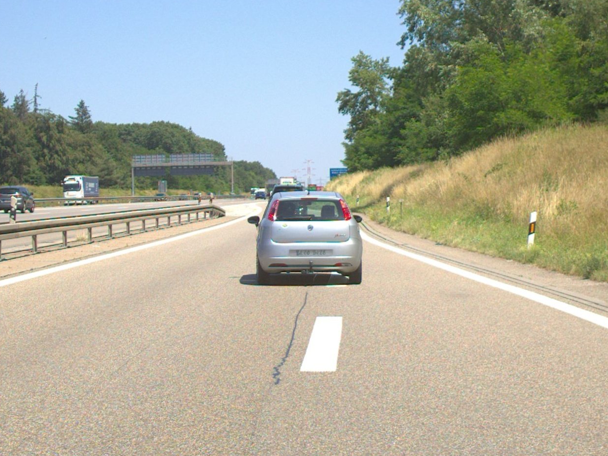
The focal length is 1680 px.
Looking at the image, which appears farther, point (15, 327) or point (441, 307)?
point (441, 307)

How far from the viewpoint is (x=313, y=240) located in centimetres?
2503

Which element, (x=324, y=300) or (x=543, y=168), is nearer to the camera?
(x=324, y=300)

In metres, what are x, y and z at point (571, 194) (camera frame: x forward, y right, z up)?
(43.53, 6.92, 0.86)

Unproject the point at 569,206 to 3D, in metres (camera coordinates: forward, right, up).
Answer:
(42.60, 6.71, 0.55)

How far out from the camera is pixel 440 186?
77.9 meters

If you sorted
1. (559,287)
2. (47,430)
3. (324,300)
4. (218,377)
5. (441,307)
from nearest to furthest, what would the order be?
(47,430) → (218,377) → (441,307) → (324,300) → (559,287)

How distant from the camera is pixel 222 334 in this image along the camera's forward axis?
17.7 metres

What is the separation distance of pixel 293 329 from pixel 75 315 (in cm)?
307

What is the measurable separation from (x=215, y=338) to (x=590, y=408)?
20.3 ft

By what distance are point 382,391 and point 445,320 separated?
696cm

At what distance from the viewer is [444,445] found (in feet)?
33.3

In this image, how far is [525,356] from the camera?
51.1 feet

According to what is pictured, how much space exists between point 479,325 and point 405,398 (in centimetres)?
678

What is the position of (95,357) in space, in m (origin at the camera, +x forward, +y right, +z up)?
(15.23, -1.89, -1.17)

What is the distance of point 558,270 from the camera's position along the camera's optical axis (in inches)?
1201

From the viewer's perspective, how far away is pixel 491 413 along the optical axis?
11609mm

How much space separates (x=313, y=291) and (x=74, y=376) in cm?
1142

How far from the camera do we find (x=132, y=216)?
50168 mm

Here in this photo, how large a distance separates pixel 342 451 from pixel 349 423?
1.25 m

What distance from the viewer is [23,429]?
10780 mm

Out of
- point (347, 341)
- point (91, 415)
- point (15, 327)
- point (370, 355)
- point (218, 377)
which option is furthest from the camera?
point (15, 327)
